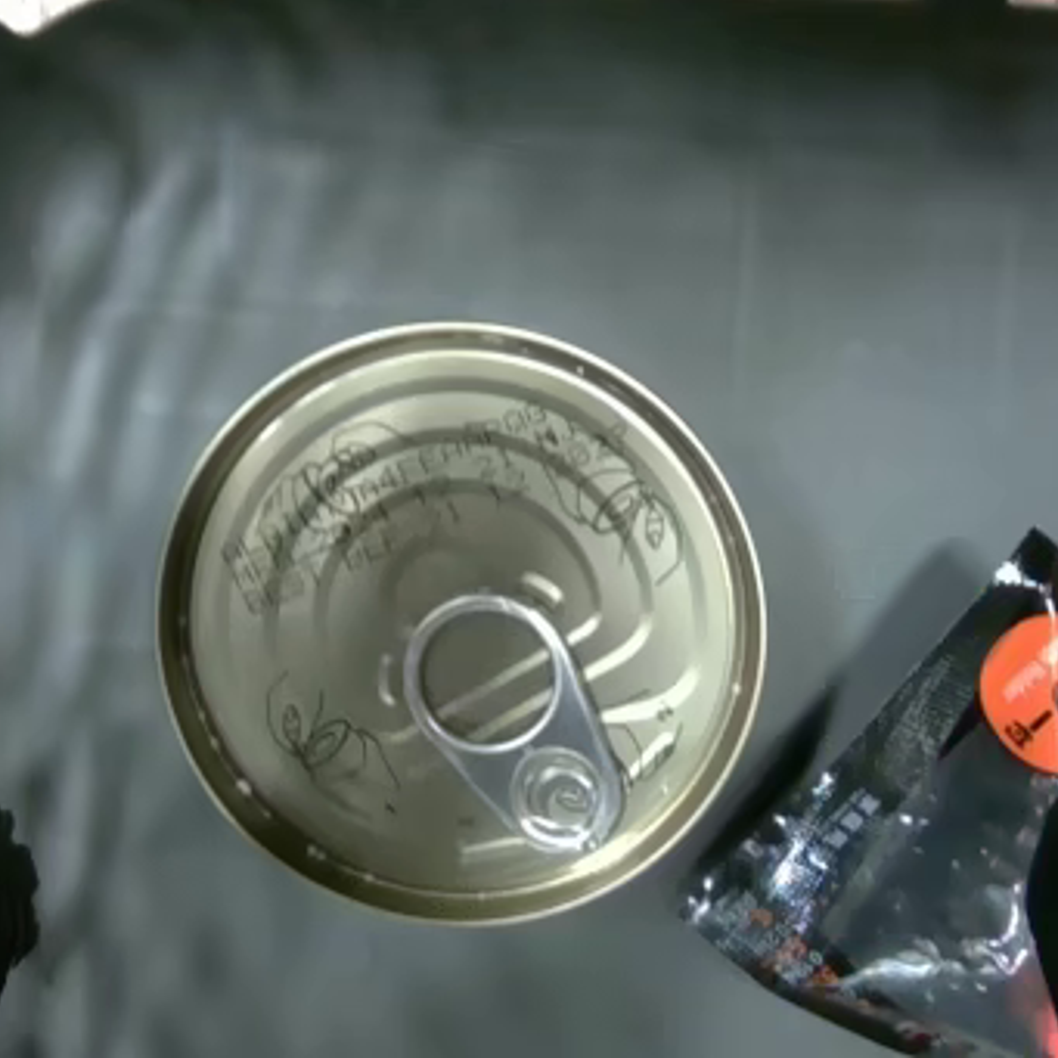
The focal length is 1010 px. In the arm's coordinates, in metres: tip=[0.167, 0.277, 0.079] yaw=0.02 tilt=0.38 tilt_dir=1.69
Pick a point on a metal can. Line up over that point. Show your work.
Metal can: pixel (460, 618)
Where the gripper would land: (531, 751)
Gap right in the image: about -0.009 m
Gap up in the image: about 0.016 m
Image right, in the arm's axes = (cos(yaw), sin(yaw)) = (cos(0.02), sin(0.02)) = (1.000, 0.020)
Image up, in the arm's axes = (-sin(yaw), cos(yaw)) = (-0.020, 1.000)
Move = gap right * image right + gap up * image up = -0.009 * (1.000, 0.020) + 0.016 * (-0.020, 1.000) = (-0.009, 0.016) m
Goal = tip + move = (0.167, 0.277) + (-0.009, 0.016) = (0.158, 0.293) m
Distance to move = sqrt((-0.009)^2 + 0.016^2) = 0.018 m
Lined up already (within 0.02 m)? 0.018 < 0.02, so yes
